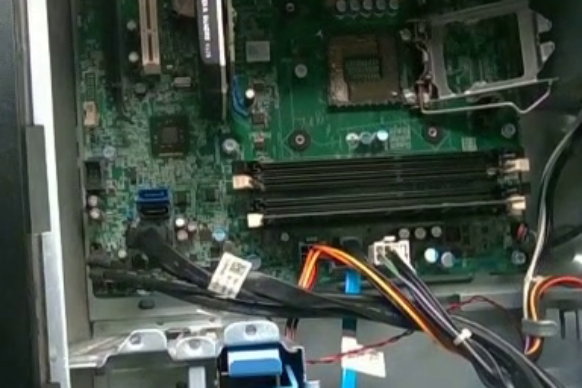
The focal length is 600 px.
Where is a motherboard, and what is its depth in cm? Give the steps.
Position in the image: (305, 76)
Endpoints: (78, 93), (544, 93)
Size in the image = 544 − 78 = 466 px
Actual size ≈ 25.0 cm
Distance = focal length × actual size ÷ size in the image = 600 × 25.0 ÷ 466 = 32.2 cm
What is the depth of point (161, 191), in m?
0.324
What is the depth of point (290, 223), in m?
0.323
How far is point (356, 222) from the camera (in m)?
0.326
